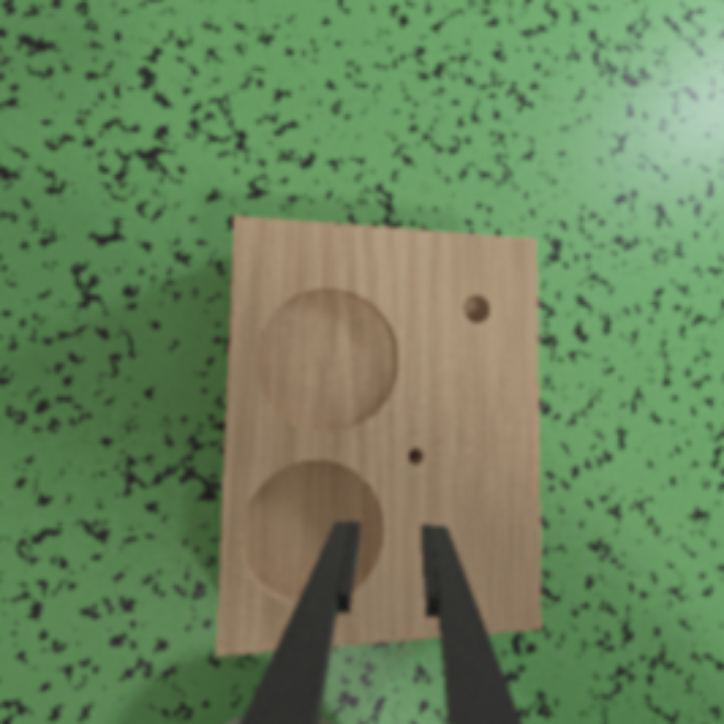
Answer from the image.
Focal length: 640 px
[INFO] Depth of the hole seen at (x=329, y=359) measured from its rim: 5 mm
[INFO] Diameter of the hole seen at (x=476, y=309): 11 mm
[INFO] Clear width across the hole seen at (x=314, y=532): 48 mm
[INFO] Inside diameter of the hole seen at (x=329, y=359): 50 mm
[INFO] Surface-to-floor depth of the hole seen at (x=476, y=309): 9 mm
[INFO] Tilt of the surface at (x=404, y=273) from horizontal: 0 degrees
